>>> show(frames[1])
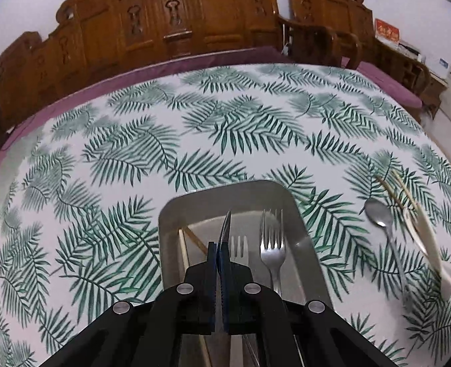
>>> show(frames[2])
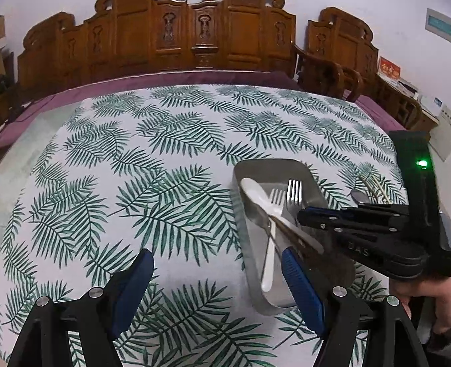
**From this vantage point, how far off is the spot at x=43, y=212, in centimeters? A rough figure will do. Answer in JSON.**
{"estimate_cm": 26}

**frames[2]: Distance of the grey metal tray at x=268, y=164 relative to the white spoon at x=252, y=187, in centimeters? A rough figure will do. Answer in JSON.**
{"estimate_cm": 5}

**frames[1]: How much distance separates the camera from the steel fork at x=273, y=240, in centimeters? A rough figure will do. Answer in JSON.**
{"estimate_cm": 20}

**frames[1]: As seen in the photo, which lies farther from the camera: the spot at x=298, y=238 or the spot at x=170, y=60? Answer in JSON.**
{"estimate": "spot at x=170, y=60"}

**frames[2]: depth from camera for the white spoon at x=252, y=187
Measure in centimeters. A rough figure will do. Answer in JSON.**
{"estimate_cm": 30}

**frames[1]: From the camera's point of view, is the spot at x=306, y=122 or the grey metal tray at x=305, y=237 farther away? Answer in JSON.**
{"estimate": "spot at x=306, y=122"}

